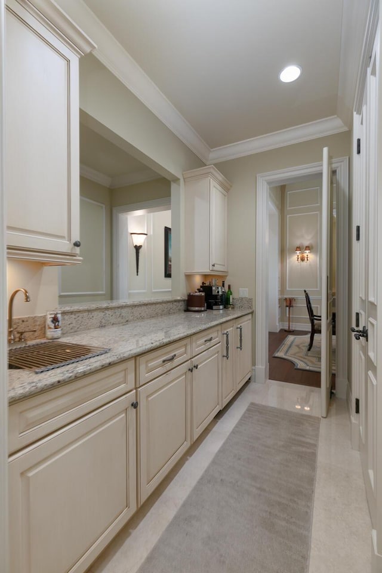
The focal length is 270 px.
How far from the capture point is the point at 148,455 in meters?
1.35

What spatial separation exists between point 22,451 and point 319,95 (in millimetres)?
3269

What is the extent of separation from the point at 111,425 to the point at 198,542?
0.73 meters

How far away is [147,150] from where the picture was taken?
2.38m

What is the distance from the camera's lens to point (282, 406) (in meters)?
2.62

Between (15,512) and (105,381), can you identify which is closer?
(15,512)

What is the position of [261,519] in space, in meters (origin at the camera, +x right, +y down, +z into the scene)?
(0.37, 1.21, 1.38)

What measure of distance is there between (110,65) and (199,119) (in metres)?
1.11

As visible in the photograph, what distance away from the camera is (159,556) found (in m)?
1.19

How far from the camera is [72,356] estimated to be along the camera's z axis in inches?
44.7

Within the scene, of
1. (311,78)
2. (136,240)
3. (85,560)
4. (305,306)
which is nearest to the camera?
(85,560)

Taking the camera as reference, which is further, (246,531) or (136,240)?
(136,240)

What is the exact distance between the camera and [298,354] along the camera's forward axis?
438 cm

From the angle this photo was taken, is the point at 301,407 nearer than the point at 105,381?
No

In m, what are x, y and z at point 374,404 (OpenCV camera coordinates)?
(0.83, 0.54, 1.21)

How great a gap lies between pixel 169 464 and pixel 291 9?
9.47 ft

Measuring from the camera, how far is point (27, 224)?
1162 mm

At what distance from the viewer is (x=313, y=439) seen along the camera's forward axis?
6.88 ft

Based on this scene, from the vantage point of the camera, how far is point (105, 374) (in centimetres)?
109

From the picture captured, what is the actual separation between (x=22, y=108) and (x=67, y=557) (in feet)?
5.75

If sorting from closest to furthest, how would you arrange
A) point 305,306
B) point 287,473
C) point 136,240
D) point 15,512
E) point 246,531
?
point 15,512 → point 246,531 → point 287,473 → point 136,240 → point 305,306

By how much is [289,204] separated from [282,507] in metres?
6.59

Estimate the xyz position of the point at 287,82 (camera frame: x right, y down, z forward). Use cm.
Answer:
(83, -176, 229)
